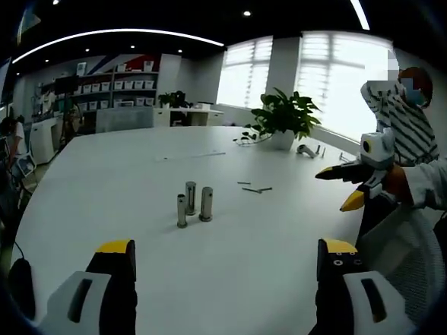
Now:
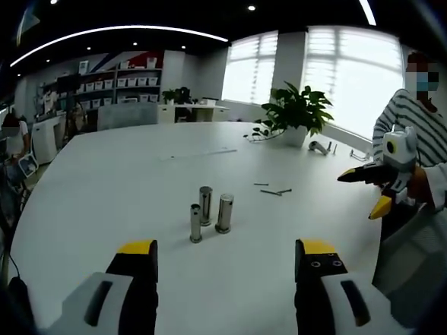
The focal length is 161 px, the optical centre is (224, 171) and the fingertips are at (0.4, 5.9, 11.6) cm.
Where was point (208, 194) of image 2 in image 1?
[193, 188]
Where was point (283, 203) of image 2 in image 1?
[263, 200]
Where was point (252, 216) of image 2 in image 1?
[233, 209]
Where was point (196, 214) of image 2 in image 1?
[181, 202]
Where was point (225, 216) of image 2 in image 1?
[206, 207]
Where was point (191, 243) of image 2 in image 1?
[177, 228]
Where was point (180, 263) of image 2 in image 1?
[167, 244]
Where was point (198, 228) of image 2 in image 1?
[183, 215]
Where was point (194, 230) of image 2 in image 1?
[180, 217]
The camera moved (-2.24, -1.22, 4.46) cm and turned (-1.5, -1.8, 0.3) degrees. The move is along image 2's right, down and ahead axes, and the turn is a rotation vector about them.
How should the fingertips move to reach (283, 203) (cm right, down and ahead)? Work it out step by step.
Same point in image 1: (263, 200)
Lens distortion: too large to triangulate
Depth by eye ~ 33.3 cm
Right of the camera ~ 13.0 cm
Down from the camera ~ 7.2 cm
Offset = (right, down, depth) - fingertips = (13.0, 7.2, 33.3) - (0.4, 5.9, 11.6) = (12.6, 1.3, 21.7) cm
Between the fingers? no
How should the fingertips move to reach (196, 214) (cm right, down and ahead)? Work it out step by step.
Same point in image 1: (181, 202)
Lens distortion: small
Corrected for the turn = (181, 202) rotated by (1.5, 1.8, -0.3) degrees = (187, 198)
Disparity in y = 198 - 214 = -16 px
Pixels from centre = 198 - 171 = 27 px
Depth = (focal length * move down - pixels from centre * move ahead) / disparity = (161 * (-1.22) - 27 * 4.46) / (-16) = (-196.42 - 120.42) / (-16) = -316.84 / (-16) = 19.8 cm
Right of the camera ~ -3.6 cm
Down from the camera ~ 5.5 cm
Offset = (right, down, depth) - fingertips = (-3.6, 5.5, 19.8) - (0.4, 5.9, 11.6) = (-4.0, -0.4, 8.2) cm
Between the fingers? no
